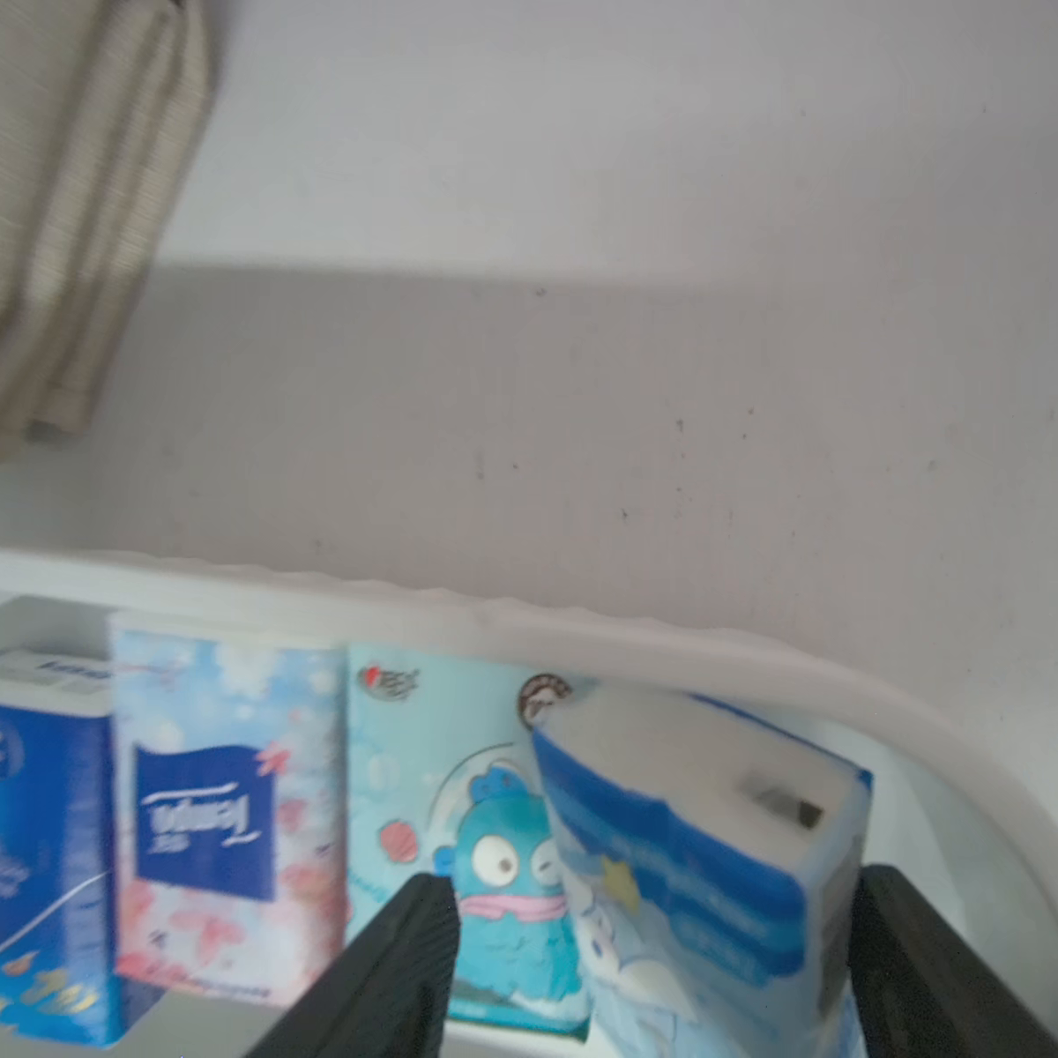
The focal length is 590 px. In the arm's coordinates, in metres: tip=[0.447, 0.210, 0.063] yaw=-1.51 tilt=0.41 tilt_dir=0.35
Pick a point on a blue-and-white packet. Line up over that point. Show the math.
Blue-and-white packet: pixel (704, 826)
Going straight down, the gripper lands at: (631, 889)
Offset right in the image ≈ 0.010 m
Offset up in the image ≈ 0.021 m
Image right, in the arm's axes = (cos(yaw), sin(yaw)) = (cos(-1.51), sin(-1.51)) = (0.061, -0.998)
Image up, in the arm's axes = (-sin(yaw), cos(yaw)) = (0.998, 0.061)
Move = offset right × image right + offset up × image up = 0.010 × (0.061, -0.998) + 0.021 × (0.998, 0.061) = (0.022, -0.009) m
New position = tip + move = (0.447, 0.210) + (0.022, -0.009) = (0.469, 0.201) m
Distance to move = √(0.022² + (-0.009)²) = 0.024 m
Lined up before moving (within 0.02 m)? 0.024 ≥ 0.02, so no
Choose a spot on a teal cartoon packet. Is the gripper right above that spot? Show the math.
Teal cartoon packet: pixel (446, 778)
Going straight down, the gripper lands at: (631, 889)
Offset right in the image ≈ -0.033 m
Offset up in the image ≈ 0.012 m
Image right, in the arm's axes = (cos(yaw), sin(yaw)) = (cos(-1.51), sin(-1.51)) = (0.061, -0.998)
Image up, in the arm's axes = (-sin(yaw), cos(yaw)) = (0.998, 0.061)
Move = offset right × image right + offset up × image up = -0.033 × (0.061, -0.998) + 0.012 × (0.998, 0.061) = (0.010, 0.034) m
New position = tip + move = (0.447, 0.210) + (0.010, 0.034) = (0.457, 0.244) m
Distance to move = √(0.010² + 0.034²) = 0.035 m
Lined up (within 0.02 m)? 0.035 ≥ 0.02, so no
